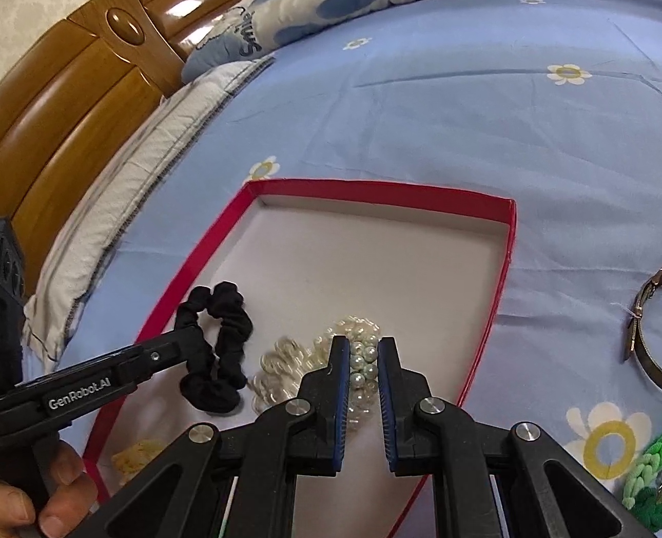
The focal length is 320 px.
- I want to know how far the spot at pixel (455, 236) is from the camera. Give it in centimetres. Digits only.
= 16.4
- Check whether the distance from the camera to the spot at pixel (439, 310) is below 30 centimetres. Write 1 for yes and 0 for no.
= 1
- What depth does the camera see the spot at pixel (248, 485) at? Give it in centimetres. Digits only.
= 5.0
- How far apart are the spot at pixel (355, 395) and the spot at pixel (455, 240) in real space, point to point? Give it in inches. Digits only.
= 3.8
